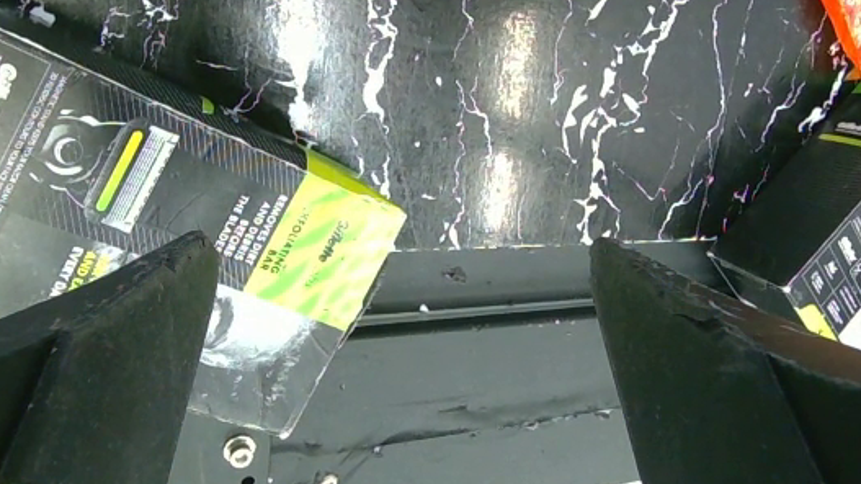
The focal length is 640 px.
Seen from the camera, would moving rightward make the gripper's sideways miss of the black-and-lime blister pack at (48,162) worse?
yes

If the camera had to face the black-and-lime blister pack squarely, which way would it rotate, left or right?
left

